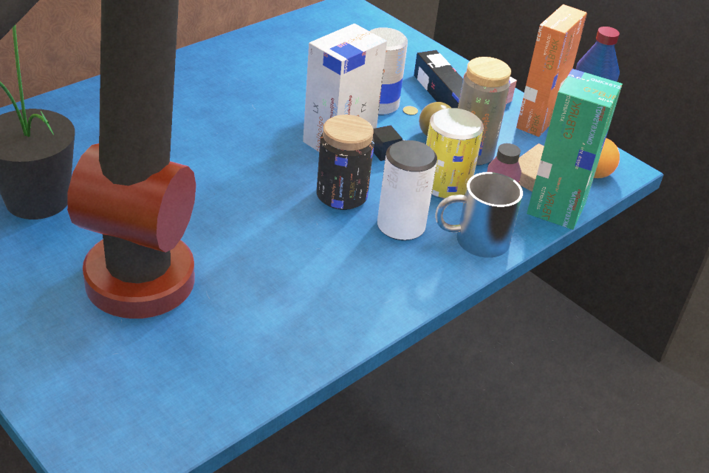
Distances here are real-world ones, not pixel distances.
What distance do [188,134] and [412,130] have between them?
0.342 metres

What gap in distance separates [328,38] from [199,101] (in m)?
0.266

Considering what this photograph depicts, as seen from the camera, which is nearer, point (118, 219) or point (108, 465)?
point (108, 465)

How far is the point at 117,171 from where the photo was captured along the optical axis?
40.57 inches

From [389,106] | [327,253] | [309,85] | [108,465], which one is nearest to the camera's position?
[108,465]

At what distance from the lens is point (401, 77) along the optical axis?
4.834ft

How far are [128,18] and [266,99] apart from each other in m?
0.570

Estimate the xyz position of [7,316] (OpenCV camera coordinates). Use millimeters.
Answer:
(-404, 93, 1111)

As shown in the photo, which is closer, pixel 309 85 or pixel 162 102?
pixel 162 102

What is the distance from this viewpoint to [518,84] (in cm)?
198.3

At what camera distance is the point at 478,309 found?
2.070m

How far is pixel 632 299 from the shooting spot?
6.498 ft

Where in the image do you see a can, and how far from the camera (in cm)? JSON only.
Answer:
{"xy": [406, 189], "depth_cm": 121.5}

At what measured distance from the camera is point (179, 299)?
113.8 centimetres

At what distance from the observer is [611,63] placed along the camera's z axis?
1367 millimetres

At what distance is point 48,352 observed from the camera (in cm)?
107.4

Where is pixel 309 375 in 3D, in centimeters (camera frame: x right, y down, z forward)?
(-5.1, 15.7, 108.2)

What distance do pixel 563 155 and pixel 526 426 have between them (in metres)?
0.744
